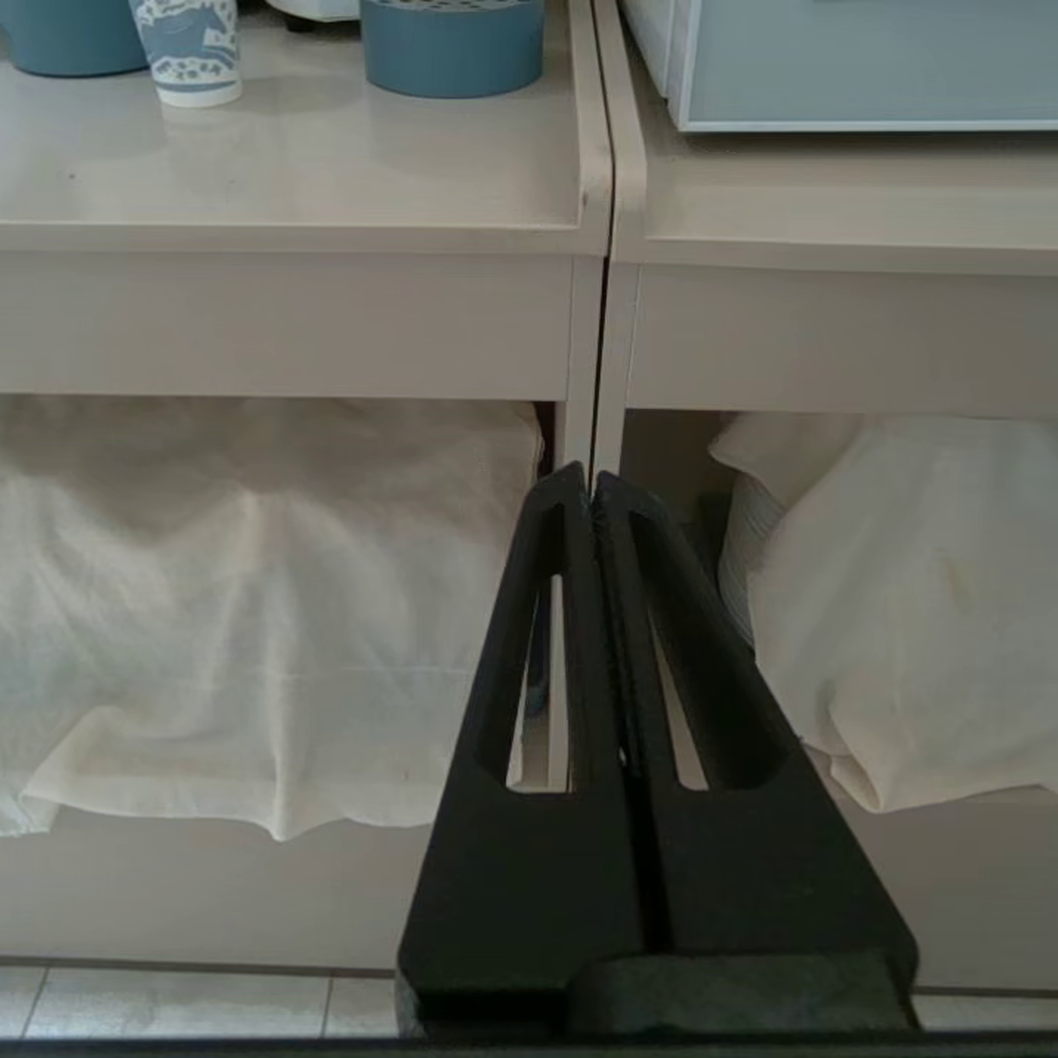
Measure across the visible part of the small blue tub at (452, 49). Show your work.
Real size ≈ 11.0 cm
Edges: (365, 49), (542, 49)
Size in the image = 542 − 365 = 177 px
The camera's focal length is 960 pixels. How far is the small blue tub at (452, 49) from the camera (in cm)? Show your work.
Depth = focal length × real size ÷ size in the image = 960 × 11.0 ÷ 177 = 59.7 cm
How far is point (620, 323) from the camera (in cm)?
49.7
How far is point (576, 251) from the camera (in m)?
0.464
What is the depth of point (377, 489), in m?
0.758
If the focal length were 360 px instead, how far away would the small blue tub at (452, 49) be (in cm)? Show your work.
Depth = focal length × real size ÷ size in the image = 360 × 11.0 ÷ 177 = 22.4 cm
